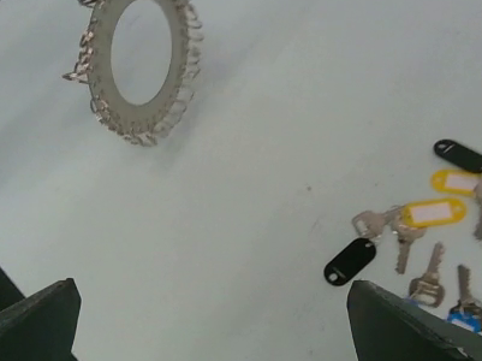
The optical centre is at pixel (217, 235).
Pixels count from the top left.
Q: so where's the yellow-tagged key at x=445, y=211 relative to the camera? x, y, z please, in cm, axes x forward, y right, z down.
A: [37.3, 18.2, -2.0]
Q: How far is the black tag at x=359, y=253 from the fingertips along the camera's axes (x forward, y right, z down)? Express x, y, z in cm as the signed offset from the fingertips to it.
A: [22.7, 11.6, -0.3]
